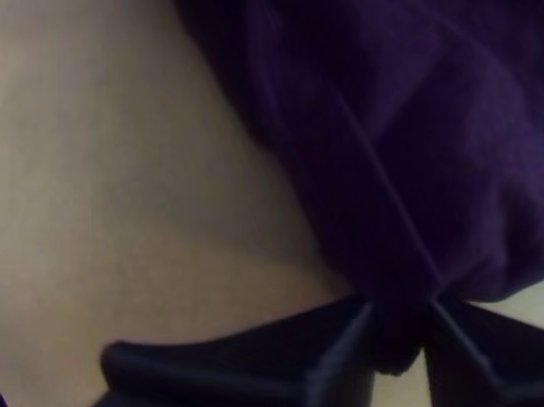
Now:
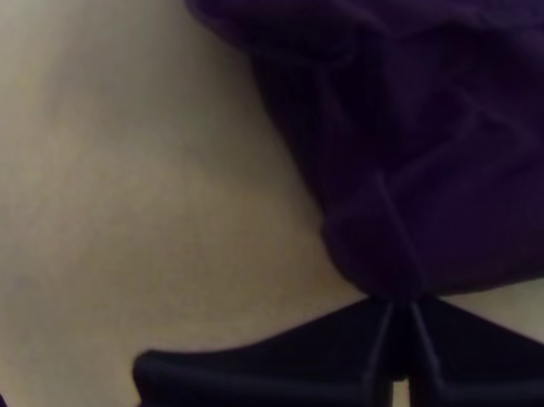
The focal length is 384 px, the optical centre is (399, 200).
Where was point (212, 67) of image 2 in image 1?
out of view
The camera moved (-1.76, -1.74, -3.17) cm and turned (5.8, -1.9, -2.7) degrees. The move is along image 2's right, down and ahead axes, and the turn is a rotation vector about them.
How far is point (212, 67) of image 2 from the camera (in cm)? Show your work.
In image 1: out of view, so can't triangulate
Depth by eye ≈ 15.6 cm
